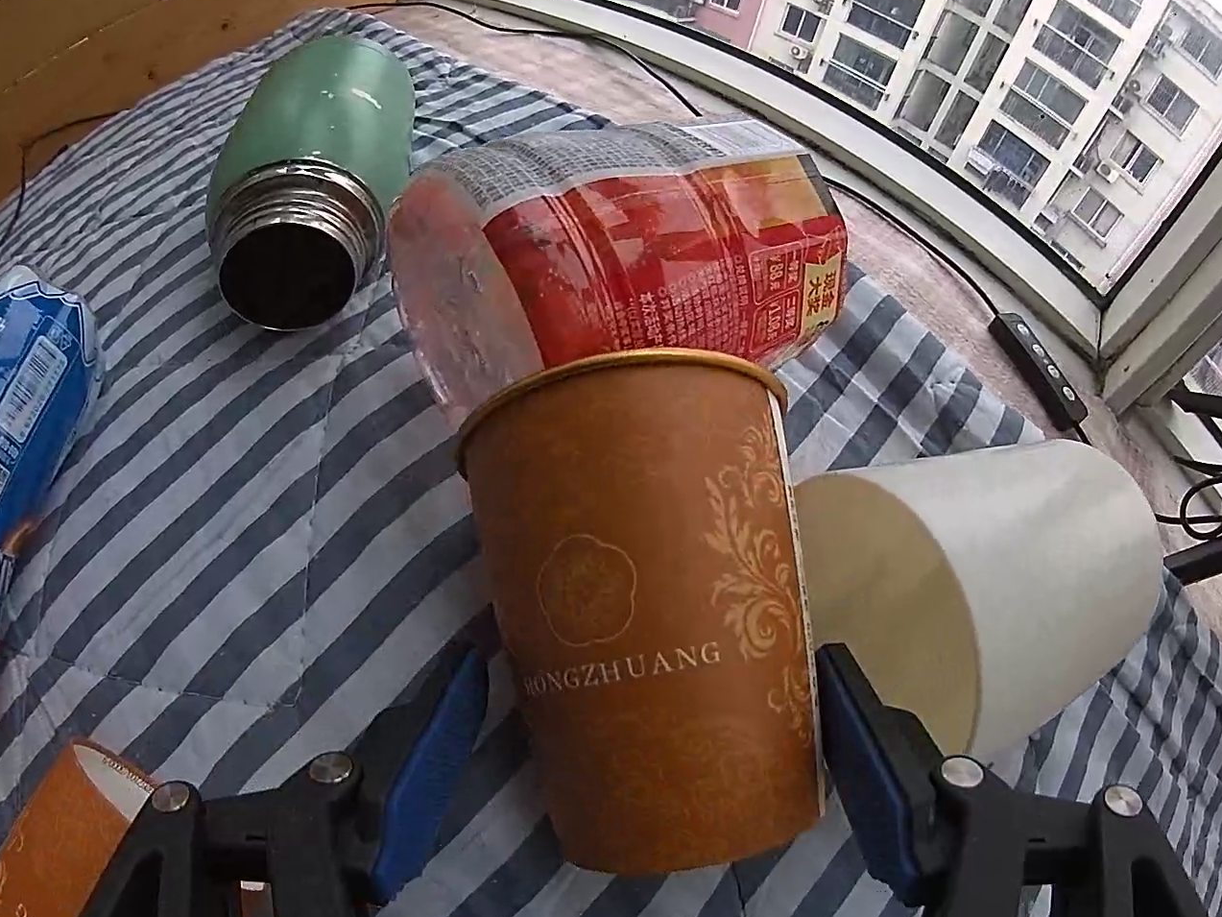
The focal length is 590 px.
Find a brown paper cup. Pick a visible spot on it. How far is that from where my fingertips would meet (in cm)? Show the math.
Where the fingertips would meet: at (647, 658), depth ≈ 12.9 cm
Brown paper cup: at (628, 479), depth ≈ 9.1 cm
Ahead = object depth − fingertip depth = 9.1 − 12.9 = -3.8 cm
Right of the fingertips ≈ -0.3 cm
Down from the fingertips ≈ -3.9 cm
Total distance = √(ahead² + right² + down²) = √((-3.8)² + (-0.3)² + (-3.9)²) = 5.5 cm
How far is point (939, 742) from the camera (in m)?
0.088
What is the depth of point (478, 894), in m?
0.106
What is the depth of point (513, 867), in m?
0.110
